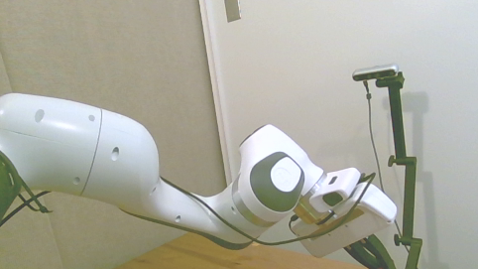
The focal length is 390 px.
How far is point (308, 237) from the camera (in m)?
0.72
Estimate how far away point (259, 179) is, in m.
0.55
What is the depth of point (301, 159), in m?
0.64
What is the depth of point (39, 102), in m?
0.42
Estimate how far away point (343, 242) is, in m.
0.68
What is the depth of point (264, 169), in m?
0.56
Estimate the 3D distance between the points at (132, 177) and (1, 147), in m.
0.13
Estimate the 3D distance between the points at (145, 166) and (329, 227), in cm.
35.1
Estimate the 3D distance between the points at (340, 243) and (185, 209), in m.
0.28
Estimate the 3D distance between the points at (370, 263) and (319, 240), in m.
0.10
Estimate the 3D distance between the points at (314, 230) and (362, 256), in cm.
9.3
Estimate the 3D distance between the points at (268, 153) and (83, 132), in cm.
27.1
